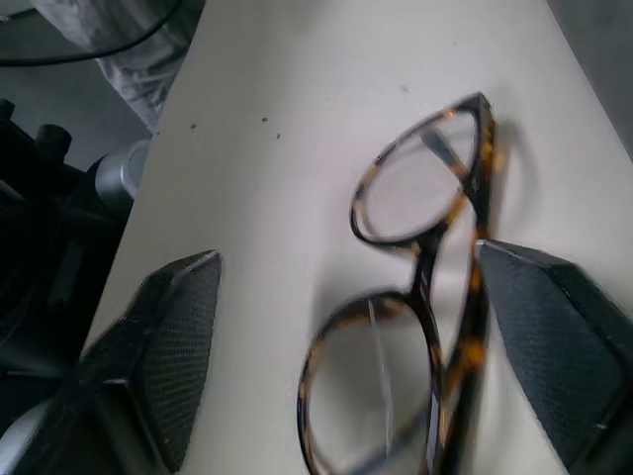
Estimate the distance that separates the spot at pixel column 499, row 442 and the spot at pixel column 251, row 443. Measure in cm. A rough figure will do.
approx. 7cm

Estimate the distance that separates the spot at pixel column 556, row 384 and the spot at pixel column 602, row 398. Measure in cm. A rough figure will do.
approx. 1cm

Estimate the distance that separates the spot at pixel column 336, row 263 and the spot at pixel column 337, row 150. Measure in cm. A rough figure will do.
approx. 5cm

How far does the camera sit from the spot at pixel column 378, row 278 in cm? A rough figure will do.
approx. 13cm

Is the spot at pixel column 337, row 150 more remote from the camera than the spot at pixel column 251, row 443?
yes

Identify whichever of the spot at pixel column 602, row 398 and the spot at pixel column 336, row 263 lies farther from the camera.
the spot at pixel column 336, row 263

